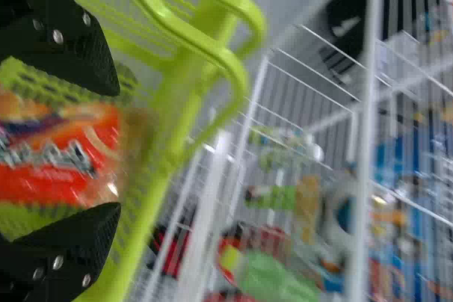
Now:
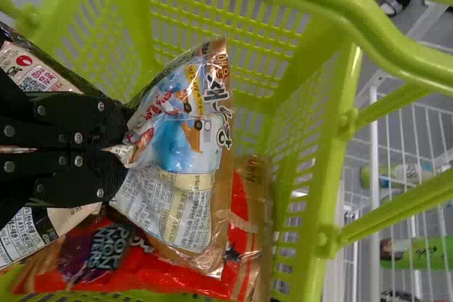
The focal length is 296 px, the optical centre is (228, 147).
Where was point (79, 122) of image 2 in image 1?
out of view
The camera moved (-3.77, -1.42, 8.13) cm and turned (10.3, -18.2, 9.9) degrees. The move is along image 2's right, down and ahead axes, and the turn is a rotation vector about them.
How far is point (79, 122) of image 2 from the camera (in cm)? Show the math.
In image 1: out of view, so can't triangulate
Depth ≈ 13.4 cm
